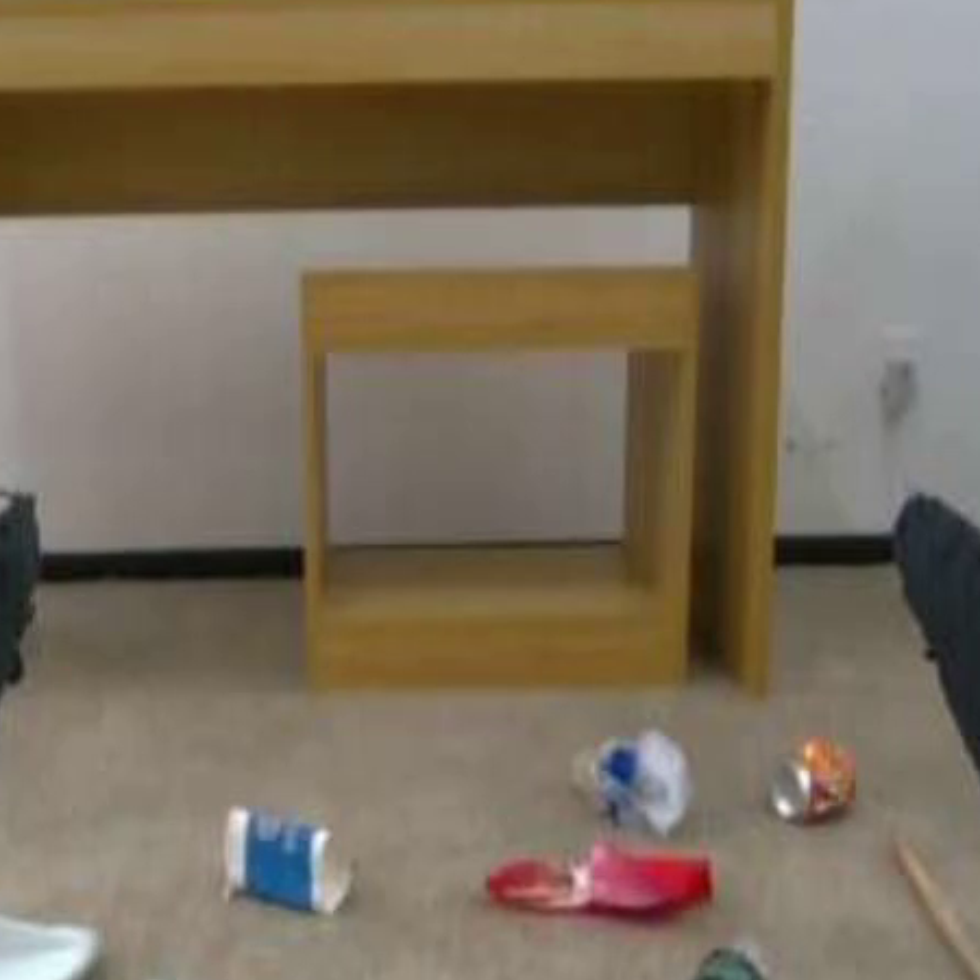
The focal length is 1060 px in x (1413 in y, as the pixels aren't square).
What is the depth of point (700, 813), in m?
1.253
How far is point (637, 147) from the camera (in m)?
1.800
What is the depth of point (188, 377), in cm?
214.8
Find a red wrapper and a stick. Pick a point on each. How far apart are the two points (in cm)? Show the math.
Red wrapper: pixel (606, 885), depth ≈ 105.7 cm
Stick: pixel (933, 900), depth ≈ 105.5 cm
Difference across the image ≈ 32.9 cm
Depth difference = 105.7 - 105.5 = 0.2 cm
Straight-line distance = sqrt(difference across the image^2 + depth difference^2) = sqrt(32.9^2 + 0.2^2) = 32.9 cm
